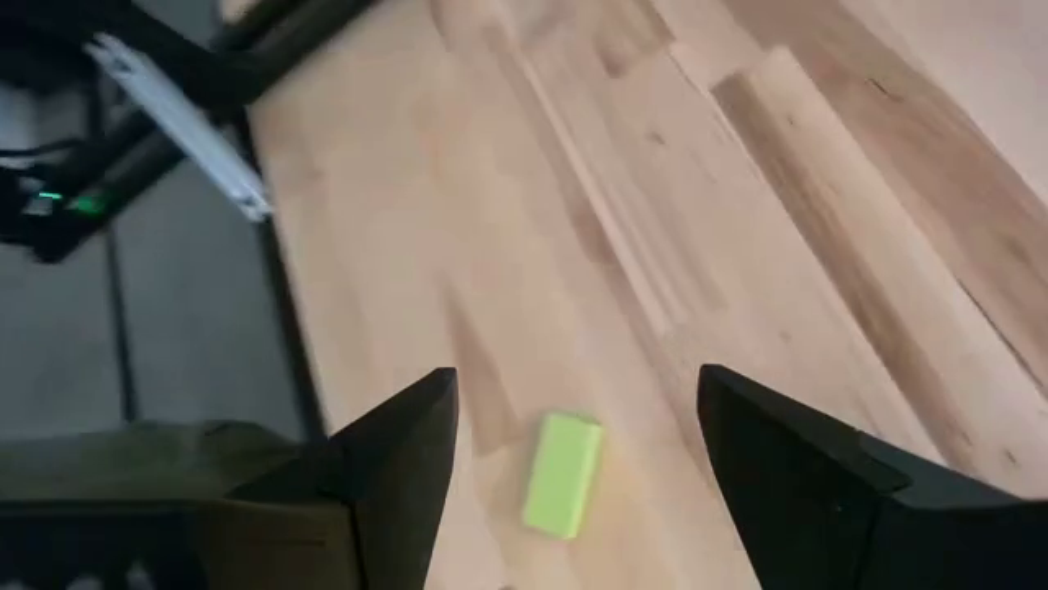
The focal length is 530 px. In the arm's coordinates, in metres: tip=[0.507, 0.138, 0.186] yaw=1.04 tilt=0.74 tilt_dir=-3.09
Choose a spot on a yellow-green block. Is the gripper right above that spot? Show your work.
Yellow-green block: pixel (569, 441)
Where the gripper would land: (715, 412)
Gap right in the image ≈ -0.073 m
Gap up in the image ≈ -0.015 m
Image right, in the arm's axes = (cos(yaw), sin(yaw)) = (cos(1.04), sin(1.04)) = (0.506, 0.862)
Image up, in the arm's axes = (-sin(yaw), cos(yaw)) = (-0.862, 0.506)
Move = gap right * image right + gap up * image up = -0.073 * (0.506, 0.862) + (-0.015) * (-0.862, 0.506) = (-0.024, -0.071) m
Target = tip + move = (0.507, 0.138) + (-0.024, -0.071) = (0.483, 0.067) m
Length of the move = sqrt((-0.024)^2 + (-0.071)^2) = 0.075 m
Lined up (within 0.02 m)? 0.075 >= 0.02, so no
